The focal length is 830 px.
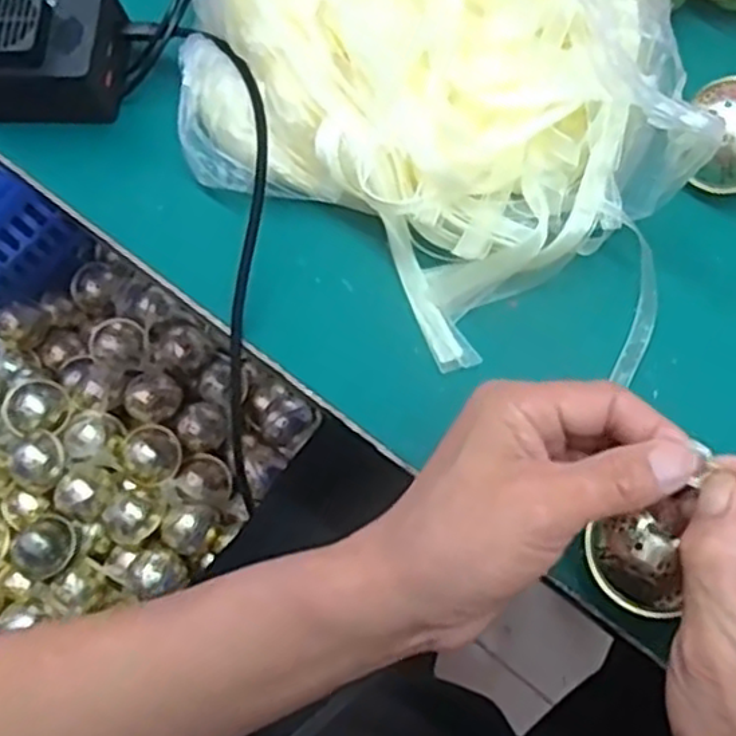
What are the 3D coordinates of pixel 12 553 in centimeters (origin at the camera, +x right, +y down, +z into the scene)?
(-35.9, 18.7, 91.0)

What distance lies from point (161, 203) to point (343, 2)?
15.1cm

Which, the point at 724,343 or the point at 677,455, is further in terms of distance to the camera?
the point at 724,343

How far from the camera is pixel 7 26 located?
0.469 meters

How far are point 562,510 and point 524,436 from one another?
0.034m

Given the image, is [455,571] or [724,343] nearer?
[455,571]

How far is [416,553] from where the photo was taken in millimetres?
303

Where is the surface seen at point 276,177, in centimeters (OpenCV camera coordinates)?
(-4.9, -10.5, 45.9)

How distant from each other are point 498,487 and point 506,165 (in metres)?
0.204

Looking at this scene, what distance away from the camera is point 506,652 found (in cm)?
112.2

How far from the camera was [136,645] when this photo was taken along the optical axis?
13.70 inches

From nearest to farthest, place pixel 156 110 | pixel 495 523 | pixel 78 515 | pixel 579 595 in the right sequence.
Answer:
pixel 495 523, pixel 579 595, pixel 156 110, pixel 78 515

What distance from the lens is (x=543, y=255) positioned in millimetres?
427

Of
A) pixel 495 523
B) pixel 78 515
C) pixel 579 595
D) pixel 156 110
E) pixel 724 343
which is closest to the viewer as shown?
pixel 495 523

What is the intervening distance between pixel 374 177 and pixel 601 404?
0.179m

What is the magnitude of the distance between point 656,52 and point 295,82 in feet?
0.641

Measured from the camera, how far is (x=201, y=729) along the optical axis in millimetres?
351

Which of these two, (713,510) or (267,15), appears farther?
(267,15)

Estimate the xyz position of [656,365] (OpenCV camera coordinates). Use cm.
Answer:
(15.3, -0.1, 43.0)

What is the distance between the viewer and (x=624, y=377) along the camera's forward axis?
426 mm

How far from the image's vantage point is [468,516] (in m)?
0.299

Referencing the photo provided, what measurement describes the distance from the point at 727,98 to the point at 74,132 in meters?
0.382

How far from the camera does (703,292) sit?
0.445 metres
